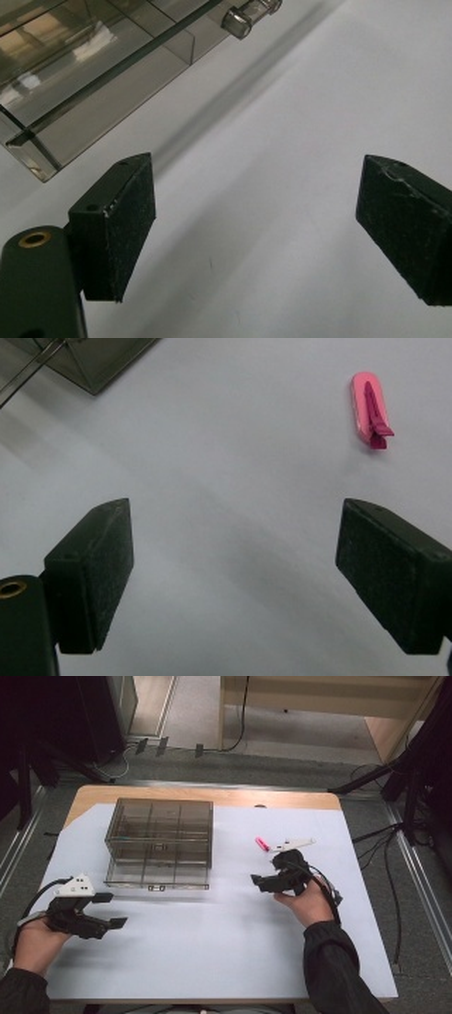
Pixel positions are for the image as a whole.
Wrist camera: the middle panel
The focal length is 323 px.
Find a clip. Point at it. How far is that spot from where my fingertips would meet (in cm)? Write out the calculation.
Where the fingertips would meet: at (235, 520), depth ≈ 11.2 cm
Clip: at (368, 408), depth ≈ 16.8 cm
Forward = object depth − fingertip depth = 16.8 − 11.2 = 5.6 cm
Right of the fingertips ≈ 7.4 cm
Down from the fingertips ≈ -5.6 cm
Distance = √(forward² + right² + down²) = √(5.6² + 7.4² + (-5.6)²) = 10.8 cm
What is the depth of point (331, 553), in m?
0.146
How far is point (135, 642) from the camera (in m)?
0.135
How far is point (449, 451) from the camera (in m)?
0.163
